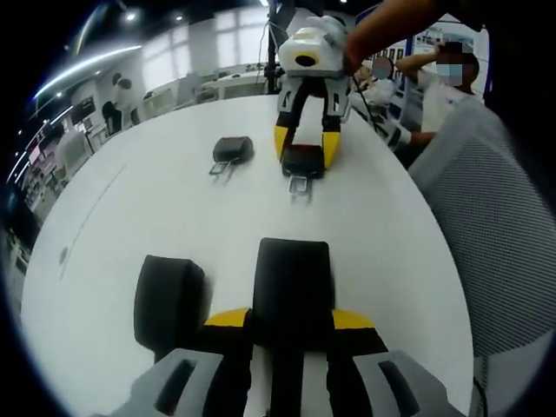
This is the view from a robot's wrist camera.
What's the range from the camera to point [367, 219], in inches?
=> Maybe 7.2 inches.
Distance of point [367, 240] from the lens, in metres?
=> I'd say 0.167 metres.
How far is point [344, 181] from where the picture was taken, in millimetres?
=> Maybe 223 millimetres.
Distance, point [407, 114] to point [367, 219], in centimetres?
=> My estimate is 107.1 centimetres.
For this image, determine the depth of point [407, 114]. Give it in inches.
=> Somewhere near 29.9 inches.
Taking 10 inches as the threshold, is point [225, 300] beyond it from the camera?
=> no
